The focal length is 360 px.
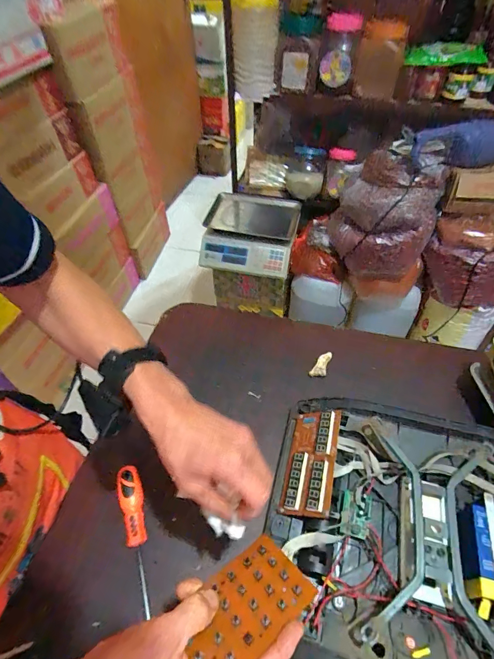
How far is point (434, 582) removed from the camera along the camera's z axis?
1.419ft

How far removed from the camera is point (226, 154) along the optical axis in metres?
2.612

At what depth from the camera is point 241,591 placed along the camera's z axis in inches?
12.10

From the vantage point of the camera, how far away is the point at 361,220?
3.769 ft

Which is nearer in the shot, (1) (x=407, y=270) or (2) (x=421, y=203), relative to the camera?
(2) (x=421, y=203)

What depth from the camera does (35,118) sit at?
1266 mm

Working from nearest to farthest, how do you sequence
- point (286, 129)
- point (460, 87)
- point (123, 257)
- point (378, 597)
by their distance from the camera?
point (378, 597) → point (460, 87) → point (286, 129) → point (123, 257)

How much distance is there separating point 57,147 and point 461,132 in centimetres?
133.4

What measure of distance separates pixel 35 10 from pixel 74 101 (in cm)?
25.6

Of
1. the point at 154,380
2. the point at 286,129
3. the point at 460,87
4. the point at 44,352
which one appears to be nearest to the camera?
the point at 154,380

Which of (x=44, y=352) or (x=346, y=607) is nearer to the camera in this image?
(x=346, y=607)

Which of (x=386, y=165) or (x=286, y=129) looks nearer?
(x=386, y=165)

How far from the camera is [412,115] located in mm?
1209

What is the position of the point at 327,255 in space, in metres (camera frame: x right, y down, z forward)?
(0.282, -0.262, 1.269)

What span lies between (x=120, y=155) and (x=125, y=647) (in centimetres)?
167.3

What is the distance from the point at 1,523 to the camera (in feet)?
1.274

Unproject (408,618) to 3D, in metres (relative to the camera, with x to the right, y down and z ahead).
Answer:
(0.183, 0.328, 0.409)

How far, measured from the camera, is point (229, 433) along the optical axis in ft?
1.131

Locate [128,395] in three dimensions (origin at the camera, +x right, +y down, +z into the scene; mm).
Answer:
(-122, 67, 371)

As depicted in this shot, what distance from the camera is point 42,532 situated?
479mm

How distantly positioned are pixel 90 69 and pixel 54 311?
1.376 metres

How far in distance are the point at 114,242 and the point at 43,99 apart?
0.562 meters

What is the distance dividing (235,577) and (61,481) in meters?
0.321
